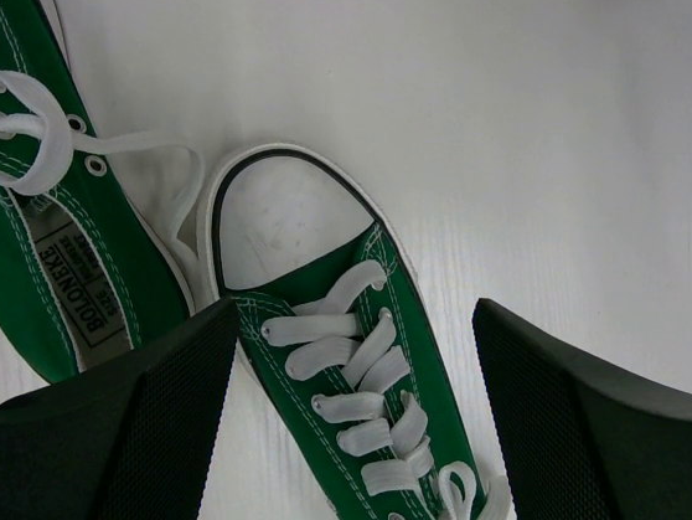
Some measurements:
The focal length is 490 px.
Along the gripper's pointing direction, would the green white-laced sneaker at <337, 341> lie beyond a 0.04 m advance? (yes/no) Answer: no
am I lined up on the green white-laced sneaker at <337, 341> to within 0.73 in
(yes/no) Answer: no
